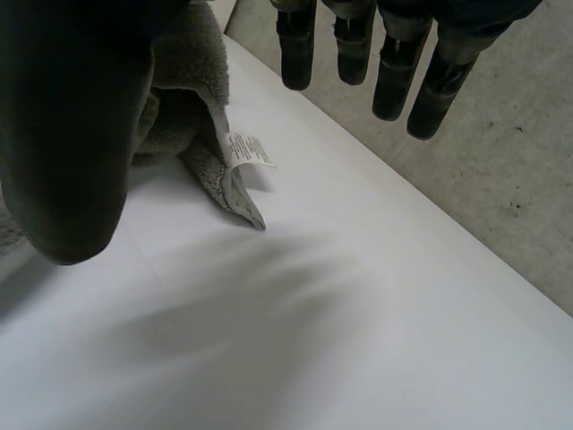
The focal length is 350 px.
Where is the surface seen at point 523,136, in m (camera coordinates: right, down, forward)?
(0.361, -0.113, 0.525)

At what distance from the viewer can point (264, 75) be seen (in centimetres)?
74.3

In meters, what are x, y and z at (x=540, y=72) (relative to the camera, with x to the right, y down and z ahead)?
(0.373, -0.203, 0.507)

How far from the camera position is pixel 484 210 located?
22.26 inches

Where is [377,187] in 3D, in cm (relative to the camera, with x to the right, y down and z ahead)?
(14.2, -3.7, 53.5)

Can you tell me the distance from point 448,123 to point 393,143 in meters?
0.101

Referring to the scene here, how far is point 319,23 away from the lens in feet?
2.417

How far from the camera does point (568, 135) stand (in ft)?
1.612

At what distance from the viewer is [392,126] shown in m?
0.655

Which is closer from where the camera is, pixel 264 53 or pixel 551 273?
pixel 551 273

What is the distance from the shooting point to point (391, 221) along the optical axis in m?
0.464

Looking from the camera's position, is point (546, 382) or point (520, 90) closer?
point (546, 382)

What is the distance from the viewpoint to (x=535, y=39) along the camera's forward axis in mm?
507

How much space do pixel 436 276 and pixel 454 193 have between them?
0.773 feet

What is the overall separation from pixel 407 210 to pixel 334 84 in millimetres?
338

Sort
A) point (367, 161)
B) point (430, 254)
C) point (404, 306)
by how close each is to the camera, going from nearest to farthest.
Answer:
point (404, 306) → point (430, 254) → point (367, 161)

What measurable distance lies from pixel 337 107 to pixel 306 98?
3.02 inches

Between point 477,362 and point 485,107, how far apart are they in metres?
0.406

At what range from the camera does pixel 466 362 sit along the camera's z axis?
1.050 feet

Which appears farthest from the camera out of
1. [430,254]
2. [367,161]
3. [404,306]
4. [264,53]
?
[264,53]

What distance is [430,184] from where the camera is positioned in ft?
2.023

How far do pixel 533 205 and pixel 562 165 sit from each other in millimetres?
67

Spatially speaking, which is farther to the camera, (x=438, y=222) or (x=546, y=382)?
(x=438, y=222)
